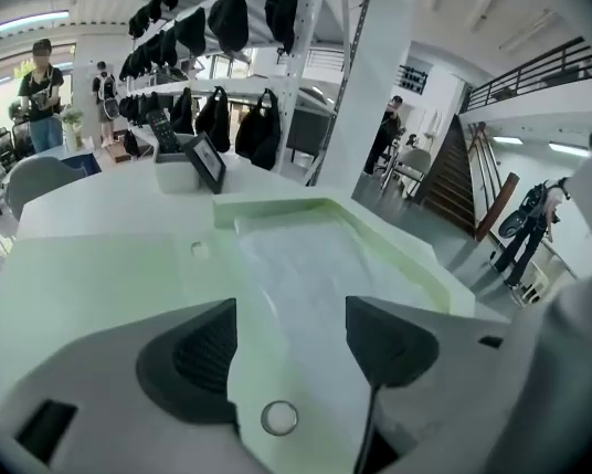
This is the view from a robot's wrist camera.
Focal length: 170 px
Prompt: What's the depth to the spot at [271, 346]?
[1] 66 mm
[2] 137 mm
Response: 2

Prompt: What's the depth to the spot at [226, 123]?
[1] 234 mm
[2] 504 mm
Response: 2

Prompt: What's the depth to the spot at [340, 114]?
[1] 716 mm
[2] 291 mm
[3] 457 mm
[4] 1124 mm
Response: 1

Prompt: What's the depth to the spot at [434, 182]?
[1] 5241 mm
[2] 2471 mm
Response: 2

Prompt: What's the depth to the spot at [325, 182]?
[1] 474 mm
[2] 954 mm
Response: 2

Prompt: What's the depth to the spot at [400, 269]?
[1] 218 mm
[2] 101 mm
Response: 1

